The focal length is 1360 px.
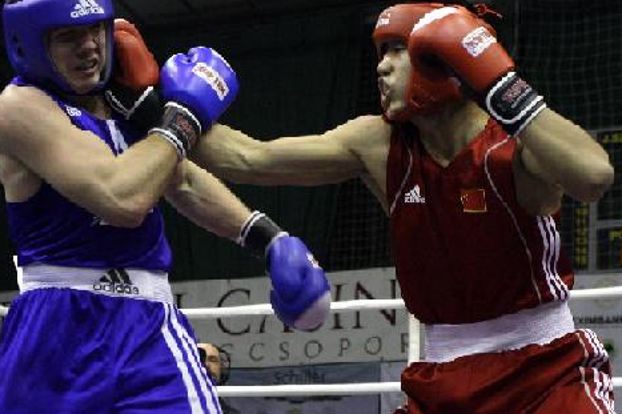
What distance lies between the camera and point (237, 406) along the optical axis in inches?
329

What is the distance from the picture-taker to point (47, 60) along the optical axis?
2.52 m

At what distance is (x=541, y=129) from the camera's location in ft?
7.96

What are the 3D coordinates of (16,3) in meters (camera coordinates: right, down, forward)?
(-0.55, -0.38, 2.54)

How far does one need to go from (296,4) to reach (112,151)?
6541 mm

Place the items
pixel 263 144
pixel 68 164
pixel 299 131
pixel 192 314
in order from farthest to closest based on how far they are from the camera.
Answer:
pixel 299 131 > pixel 192 314 > pixel 263 144 > pixel 68 164

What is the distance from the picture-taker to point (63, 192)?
2401 millimetres

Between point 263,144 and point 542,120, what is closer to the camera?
point 542,120

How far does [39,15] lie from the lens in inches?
98.6

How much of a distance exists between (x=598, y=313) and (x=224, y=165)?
490 centimetres

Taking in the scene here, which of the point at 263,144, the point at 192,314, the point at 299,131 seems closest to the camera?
the point at 263,144

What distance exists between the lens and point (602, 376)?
2.65 metres

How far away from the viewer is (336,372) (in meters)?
8.10

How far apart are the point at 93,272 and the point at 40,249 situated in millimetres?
109

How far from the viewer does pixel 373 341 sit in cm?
803

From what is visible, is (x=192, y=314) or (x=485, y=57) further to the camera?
(x=192, y=314)

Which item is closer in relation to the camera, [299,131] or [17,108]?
[17,108]

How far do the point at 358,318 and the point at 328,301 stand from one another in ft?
18.4

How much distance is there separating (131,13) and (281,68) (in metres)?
1.19

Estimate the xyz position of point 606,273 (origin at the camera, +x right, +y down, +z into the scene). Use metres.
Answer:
(1.58, 0.36, 7.23)

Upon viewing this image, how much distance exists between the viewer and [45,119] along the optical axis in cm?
244

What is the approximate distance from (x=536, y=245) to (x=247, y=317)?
19.5ft

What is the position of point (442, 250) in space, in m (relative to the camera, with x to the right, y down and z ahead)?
(0.26, 0.09, 2.66)
